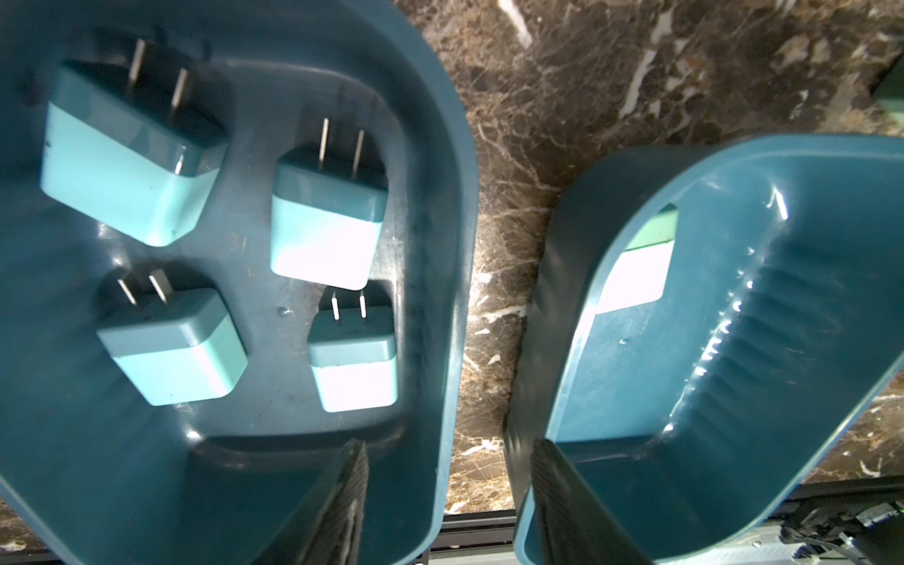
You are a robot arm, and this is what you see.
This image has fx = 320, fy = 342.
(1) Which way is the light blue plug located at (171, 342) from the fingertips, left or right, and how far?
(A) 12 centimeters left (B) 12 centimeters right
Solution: A
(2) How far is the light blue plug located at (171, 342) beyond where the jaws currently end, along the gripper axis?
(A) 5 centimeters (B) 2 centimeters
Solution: A
